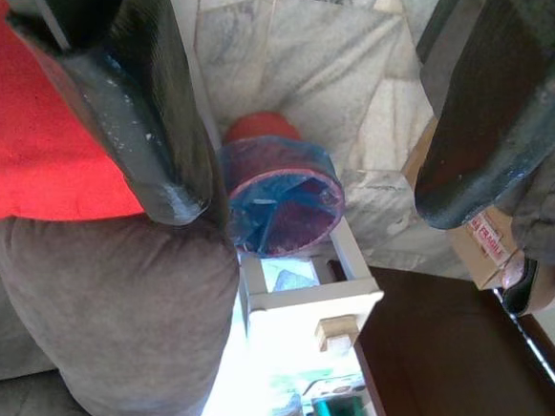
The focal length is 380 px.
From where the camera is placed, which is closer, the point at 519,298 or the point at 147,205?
the point at 147,205

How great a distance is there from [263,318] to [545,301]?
60.3 centimetres

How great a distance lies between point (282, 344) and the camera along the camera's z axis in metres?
1.067

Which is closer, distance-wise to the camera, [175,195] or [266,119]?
[175,195]

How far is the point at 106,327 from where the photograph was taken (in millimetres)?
412

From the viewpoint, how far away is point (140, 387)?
0.548m

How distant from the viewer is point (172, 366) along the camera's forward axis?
0.504m

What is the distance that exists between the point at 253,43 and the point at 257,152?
24.3 centimetres

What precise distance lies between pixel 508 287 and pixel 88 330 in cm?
76.3

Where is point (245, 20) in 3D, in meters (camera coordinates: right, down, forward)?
(-0.065, -0.375, 0.759)

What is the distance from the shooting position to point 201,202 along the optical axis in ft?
0.293

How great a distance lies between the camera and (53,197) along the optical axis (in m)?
0.329

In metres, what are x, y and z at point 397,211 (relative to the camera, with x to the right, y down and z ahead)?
(0.419, 0.012, 1.308)

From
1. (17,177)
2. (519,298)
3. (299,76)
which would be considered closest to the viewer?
(17,177)

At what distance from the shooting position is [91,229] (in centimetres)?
37.7

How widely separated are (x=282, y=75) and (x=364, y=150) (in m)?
0.344

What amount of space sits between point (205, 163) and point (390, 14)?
33.63 inches

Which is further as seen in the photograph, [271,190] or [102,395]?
[271,190]

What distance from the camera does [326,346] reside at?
3.271 feet

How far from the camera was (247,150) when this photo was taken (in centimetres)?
74.6

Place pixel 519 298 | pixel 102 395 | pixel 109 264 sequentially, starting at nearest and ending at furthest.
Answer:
pixel 109 264, pixel 102 395, pixel 519 298

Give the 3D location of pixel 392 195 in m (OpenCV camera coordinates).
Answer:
(0.377, -0.042, 1.237)

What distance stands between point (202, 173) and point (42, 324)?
45.6 cm
